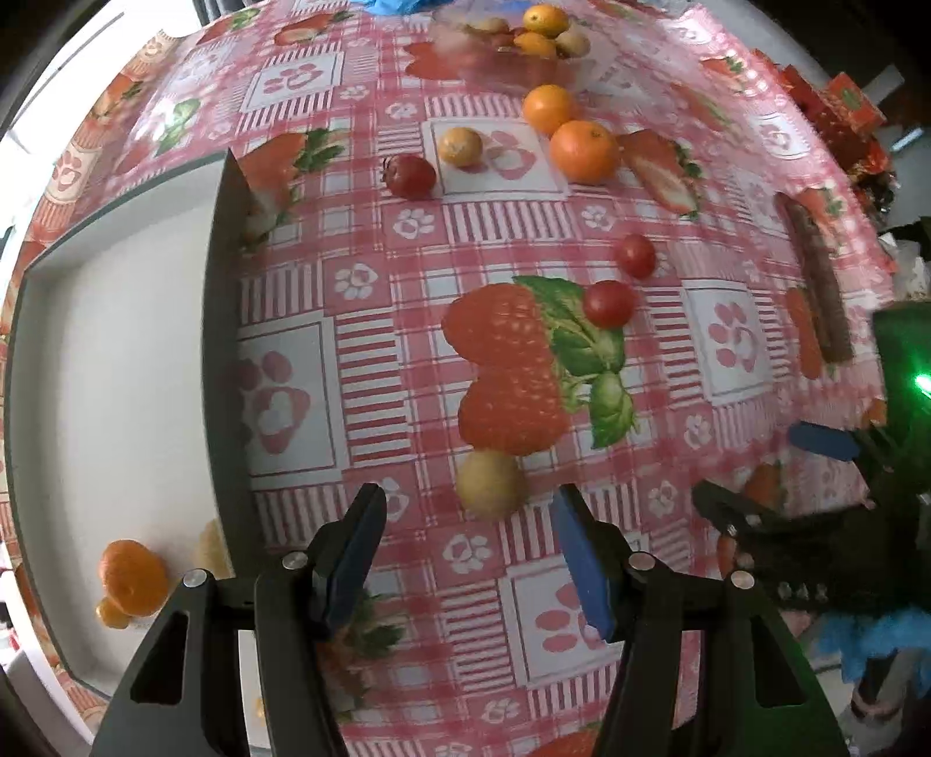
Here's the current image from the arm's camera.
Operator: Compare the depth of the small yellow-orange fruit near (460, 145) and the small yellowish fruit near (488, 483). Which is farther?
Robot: the small yellow-orange fruit
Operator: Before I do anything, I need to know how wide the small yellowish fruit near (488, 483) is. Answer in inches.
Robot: about 1.0 inches
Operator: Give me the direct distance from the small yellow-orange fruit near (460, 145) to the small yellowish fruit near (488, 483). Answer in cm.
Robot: about 15.2 centimetres
